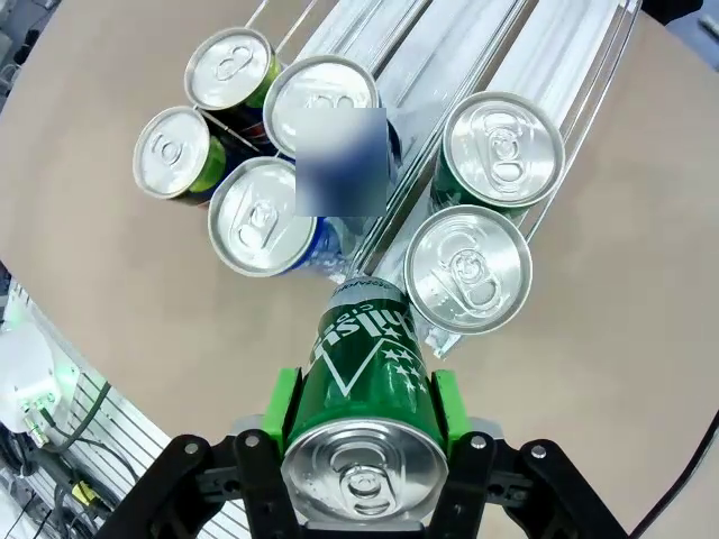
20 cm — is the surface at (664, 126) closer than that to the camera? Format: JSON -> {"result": false}
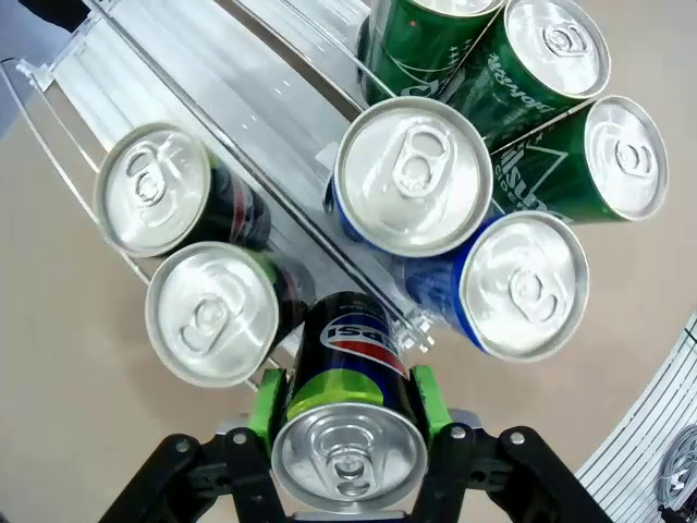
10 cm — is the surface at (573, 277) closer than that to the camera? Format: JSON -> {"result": false}
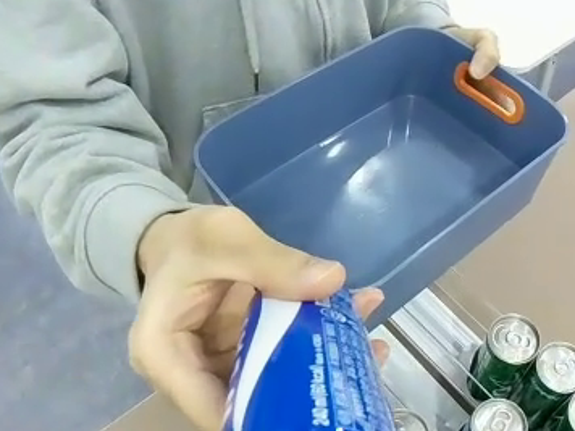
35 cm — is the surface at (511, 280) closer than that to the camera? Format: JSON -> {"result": false}
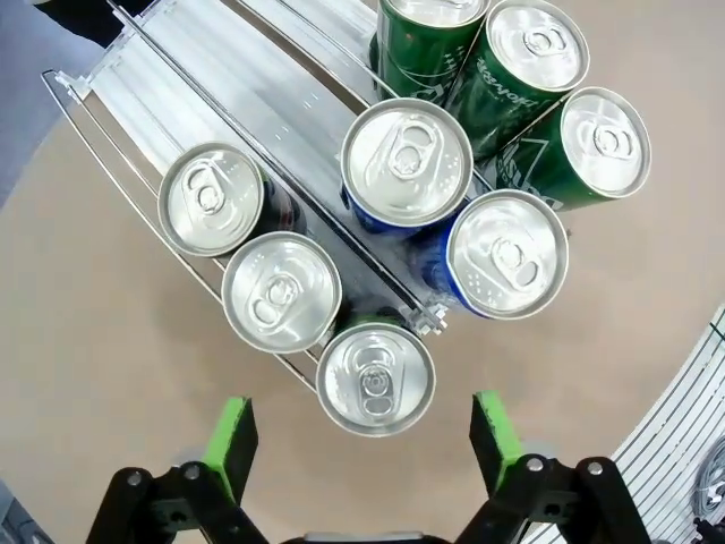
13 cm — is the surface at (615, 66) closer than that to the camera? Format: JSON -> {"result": false}
